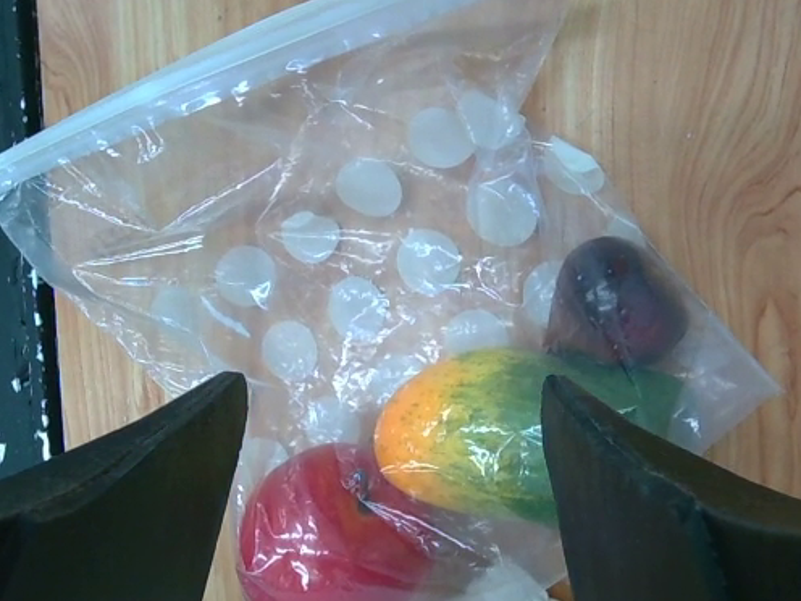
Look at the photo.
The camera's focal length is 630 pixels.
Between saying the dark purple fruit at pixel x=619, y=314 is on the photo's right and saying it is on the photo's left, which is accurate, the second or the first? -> The first
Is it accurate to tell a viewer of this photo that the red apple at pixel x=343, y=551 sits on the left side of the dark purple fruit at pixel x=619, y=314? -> Yes
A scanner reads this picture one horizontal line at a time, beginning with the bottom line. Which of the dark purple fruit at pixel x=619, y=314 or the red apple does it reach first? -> The red apple
